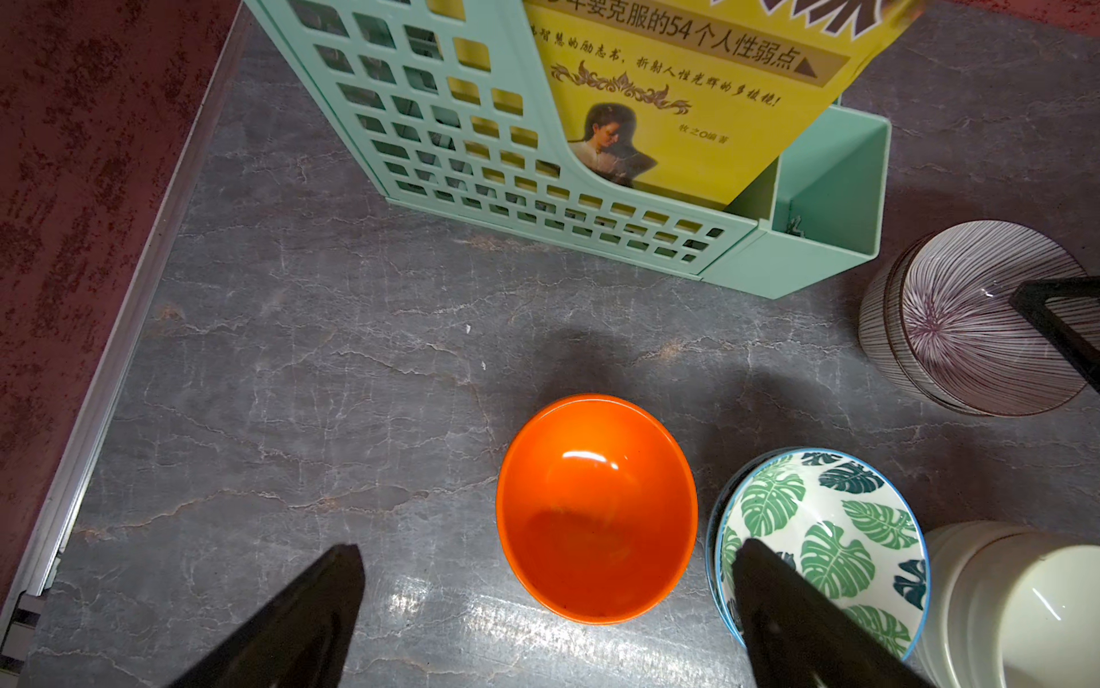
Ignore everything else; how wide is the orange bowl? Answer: 11.1 centimetres
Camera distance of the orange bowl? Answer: 25.4 centimetres
